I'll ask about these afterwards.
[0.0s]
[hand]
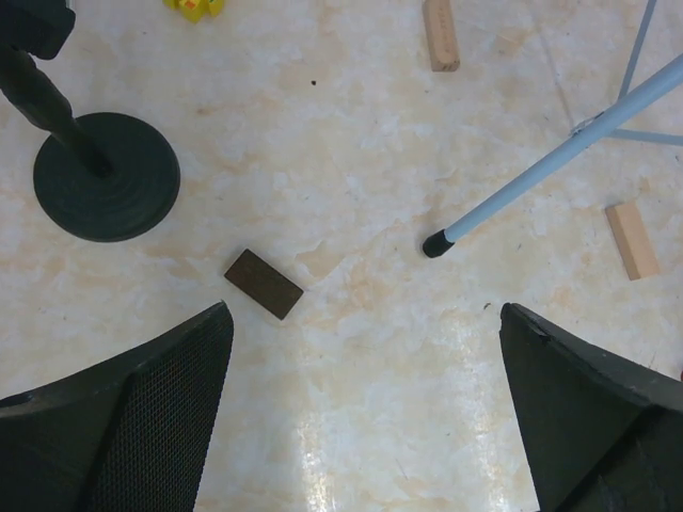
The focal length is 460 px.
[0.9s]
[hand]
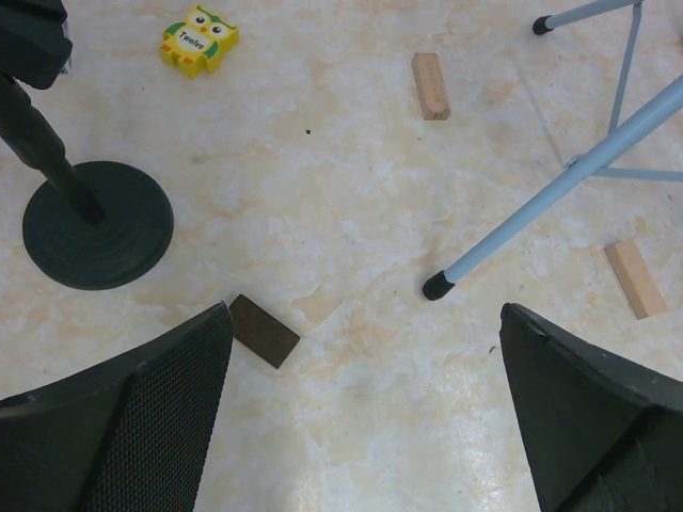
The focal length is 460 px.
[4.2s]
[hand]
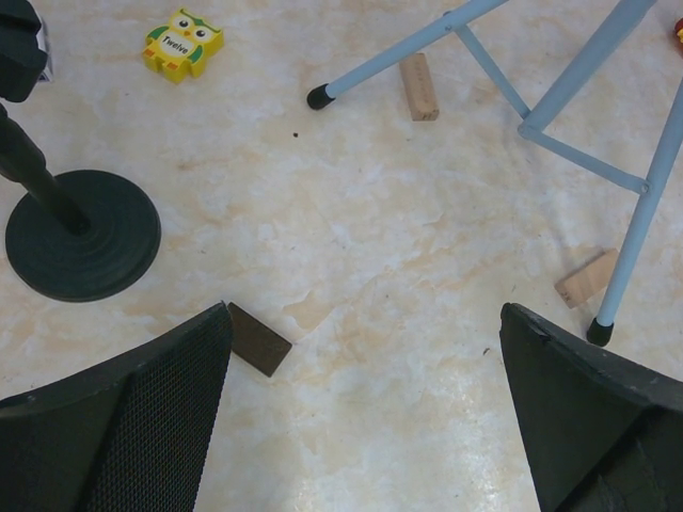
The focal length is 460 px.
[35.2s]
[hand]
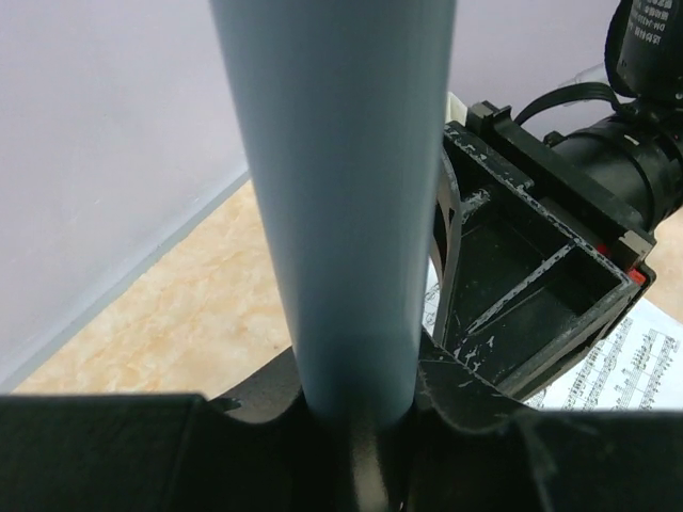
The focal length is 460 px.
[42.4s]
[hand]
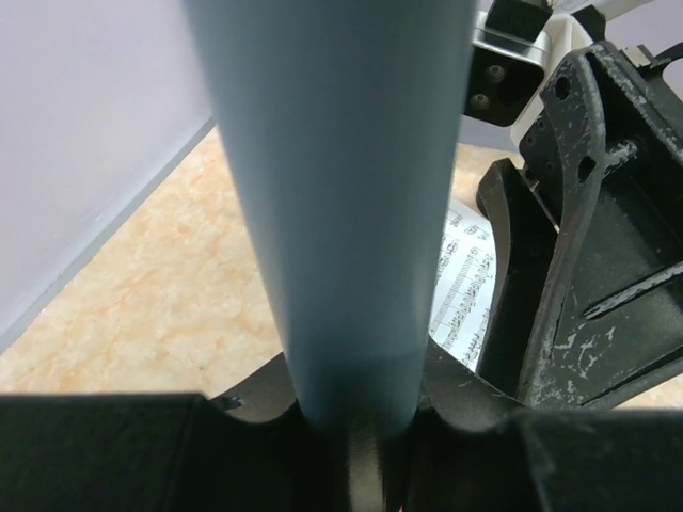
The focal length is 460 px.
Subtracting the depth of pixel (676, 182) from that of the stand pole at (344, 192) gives -0.086 m.
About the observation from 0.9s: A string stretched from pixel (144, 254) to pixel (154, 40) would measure 0.229 m.
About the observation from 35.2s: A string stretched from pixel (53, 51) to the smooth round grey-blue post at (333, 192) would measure 0.508 m.
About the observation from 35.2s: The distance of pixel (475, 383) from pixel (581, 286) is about 0.087 m.
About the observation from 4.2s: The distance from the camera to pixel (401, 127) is 0.463 m.
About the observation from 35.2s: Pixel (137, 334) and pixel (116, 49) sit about 0.300 m from each other.
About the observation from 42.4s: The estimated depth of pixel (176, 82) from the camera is 0.696 m.
